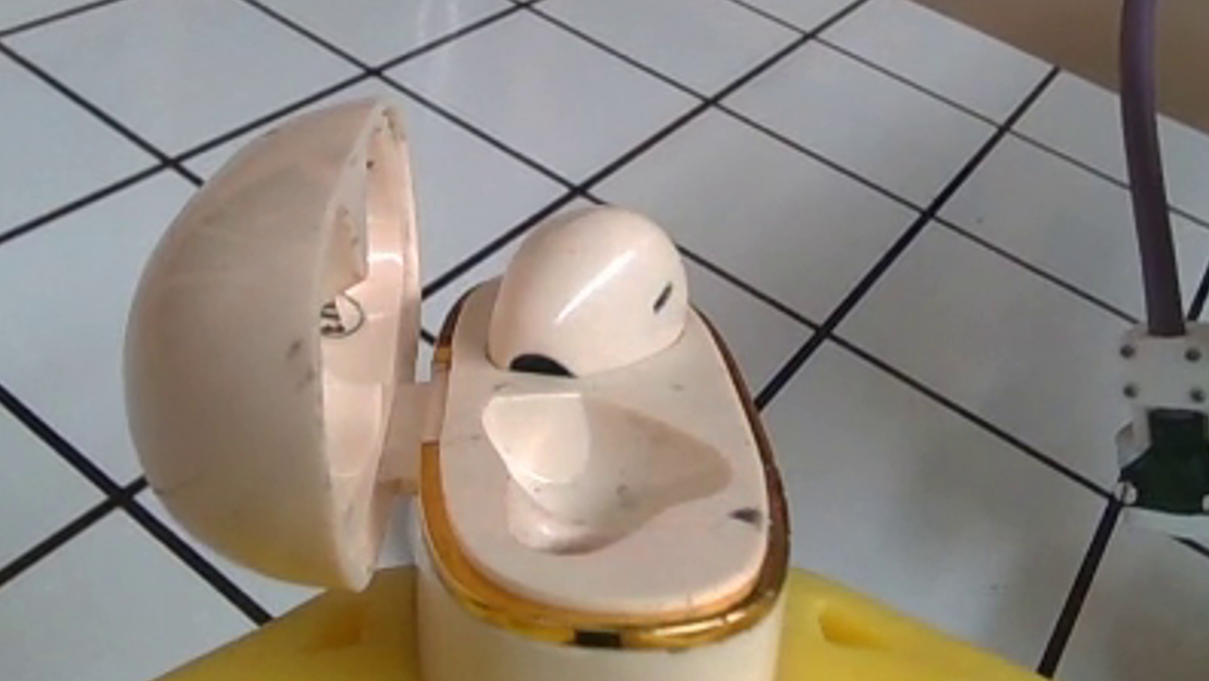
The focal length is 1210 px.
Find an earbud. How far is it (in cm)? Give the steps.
Location: (593, 300)
Endpoints: (499, 291), (685, 291)
Size in the image = 685 − 499 = 186 px
True size ≈ 1.4 cm
Distance from the camera = focal length × true size ÷ size in the image = 1210 × 1.4 ÷ 186 = 9.1 cm
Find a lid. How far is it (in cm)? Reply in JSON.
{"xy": [273, 322], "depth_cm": 6.5}
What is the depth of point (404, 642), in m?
0.075
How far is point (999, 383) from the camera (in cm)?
39.4
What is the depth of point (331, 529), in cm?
6.8
